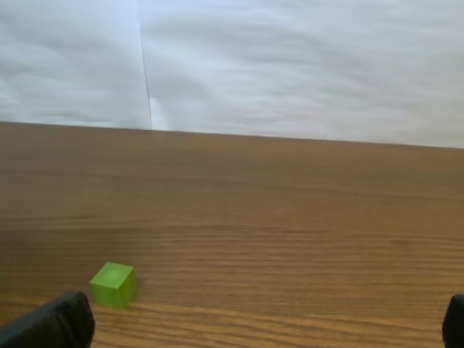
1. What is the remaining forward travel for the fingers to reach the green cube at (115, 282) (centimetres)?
13.6 centimetres
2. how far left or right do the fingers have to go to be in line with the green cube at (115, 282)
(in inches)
left by 5.4 inches
